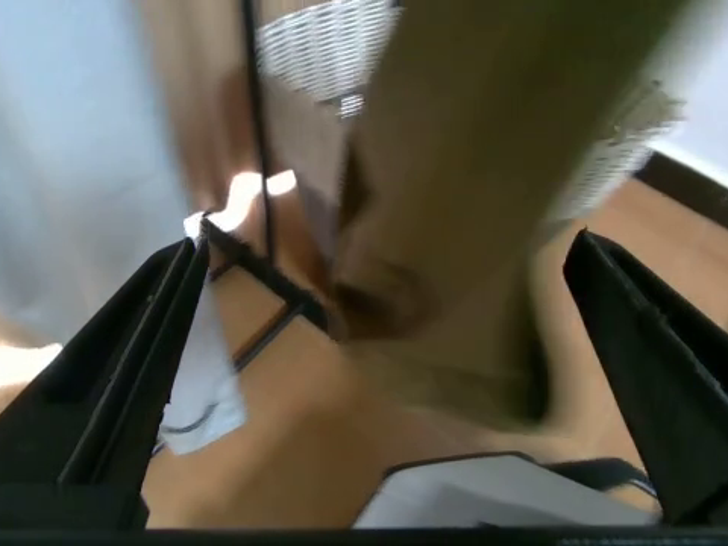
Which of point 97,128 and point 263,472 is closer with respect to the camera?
point 97,128

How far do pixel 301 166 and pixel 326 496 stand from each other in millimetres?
474

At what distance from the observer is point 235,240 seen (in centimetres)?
89.5

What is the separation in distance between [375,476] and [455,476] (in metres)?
0.254

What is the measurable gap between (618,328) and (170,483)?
0.728m

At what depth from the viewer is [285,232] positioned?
2.778 ft

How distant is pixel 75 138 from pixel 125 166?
0.025 metres

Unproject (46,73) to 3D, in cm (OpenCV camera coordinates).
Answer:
(-11.6, -7.3, 17.8)

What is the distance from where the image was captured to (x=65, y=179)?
0.214 m

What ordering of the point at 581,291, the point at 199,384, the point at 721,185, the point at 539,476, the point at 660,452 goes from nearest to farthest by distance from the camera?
the point at 660,452
the point at 581,291
the point at 199,384
the point at 539,476
the point at 721,185

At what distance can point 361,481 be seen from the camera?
0.741 m

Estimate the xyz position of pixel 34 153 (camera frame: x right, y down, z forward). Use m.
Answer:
(-0.138, -0.050, 0.202)

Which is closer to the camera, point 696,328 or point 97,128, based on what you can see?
point 696,328

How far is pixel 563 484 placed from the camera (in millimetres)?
534

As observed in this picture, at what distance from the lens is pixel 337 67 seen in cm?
69.3

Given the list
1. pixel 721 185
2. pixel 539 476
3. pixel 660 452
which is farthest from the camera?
pixel 721 185

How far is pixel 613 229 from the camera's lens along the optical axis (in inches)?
42.72

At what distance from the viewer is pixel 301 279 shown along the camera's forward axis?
0.849m

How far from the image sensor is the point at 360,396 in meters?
0.812

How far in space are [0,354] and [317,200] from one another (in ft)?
1.775

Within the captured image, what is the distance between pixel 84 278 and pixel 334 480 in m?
0.565

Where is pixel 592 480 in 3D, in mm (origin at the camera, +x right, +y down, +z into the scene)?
(250, 227, 549)

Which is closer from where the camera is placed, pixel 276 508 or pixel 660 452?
pixel 660 452
